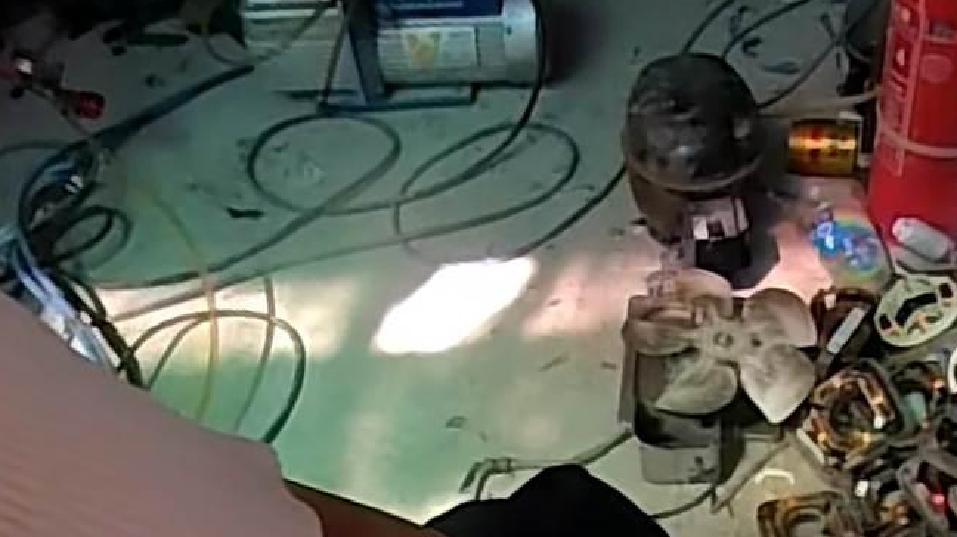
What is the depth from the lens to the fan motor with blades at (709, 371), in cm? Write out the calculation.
Opposite edges: (712, 274), (712, 485)
Real size across the line of sight ~ 20.8 cm
Size in pixels = 485 - 274 = 211 px
Focal length ~ 1090 px
Distance = focal length * real size / size in pixels = 1090 * 20.8 / 211 = 107.5 cm
